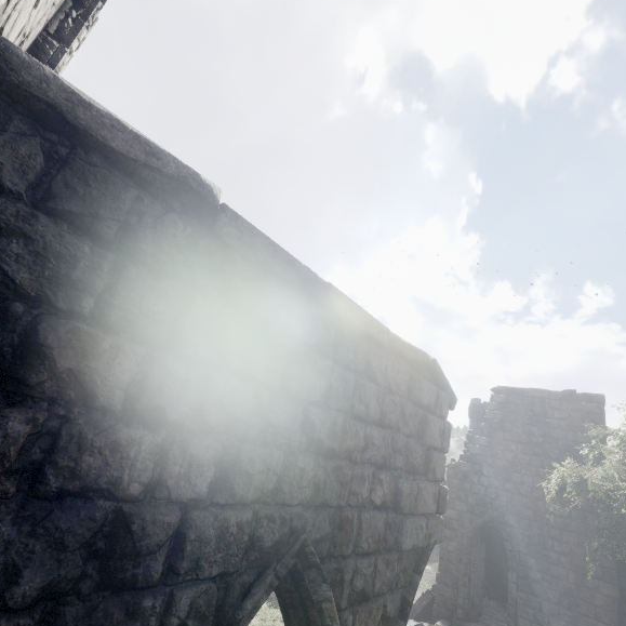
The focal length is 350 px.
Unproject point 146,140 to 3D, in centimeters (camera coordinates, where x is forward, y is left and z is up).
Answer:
(203, 97, 101)

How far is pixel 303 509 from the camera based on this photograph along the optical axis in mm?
2861

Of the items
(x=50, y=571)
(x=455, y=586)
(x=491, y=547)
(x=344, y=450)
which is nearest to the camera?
(x=50, y=571)

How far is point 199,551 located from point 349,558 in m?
1.76

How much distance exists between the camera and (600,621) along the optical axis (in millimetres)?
11705

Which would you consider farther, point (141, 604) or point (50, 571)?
point (141, 604)

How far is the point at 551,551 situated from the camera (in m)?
13.1

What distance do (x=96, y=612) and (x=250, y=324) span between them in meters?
1.73

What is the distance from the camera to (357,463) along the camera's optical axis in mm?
3466

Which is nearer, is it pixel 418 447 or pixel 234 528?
pixel 234 528

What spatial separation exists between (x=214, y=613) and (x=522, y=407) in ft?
55.5

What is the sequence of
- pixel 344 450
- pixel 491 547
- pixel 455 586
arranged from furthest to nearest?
1. pixel 491 547
2. pixel 455 586
3. pixel 344 450

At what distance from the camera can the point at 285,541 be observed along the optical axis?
106 inches

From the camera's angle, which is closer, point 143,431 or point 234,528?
point 143,431

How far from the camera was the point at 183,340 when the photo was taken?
85.2 inches

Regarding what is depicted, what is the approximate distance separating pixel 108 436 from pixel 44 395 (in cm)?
37

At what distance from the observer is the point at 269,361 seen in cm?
268

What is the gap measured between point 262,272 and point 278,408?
1062 mm

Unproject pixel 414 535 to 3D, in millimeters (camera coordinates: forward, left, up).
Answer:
(4176, -1237, -2702)

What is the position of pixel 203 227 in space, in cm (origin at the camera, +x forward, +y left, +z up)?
(232, 72, 57)

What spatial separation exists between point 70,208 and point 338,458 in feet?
9.24

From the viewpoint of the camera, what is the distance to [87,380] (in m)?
1.77

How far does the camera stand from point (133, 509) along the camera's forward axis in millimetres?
1899
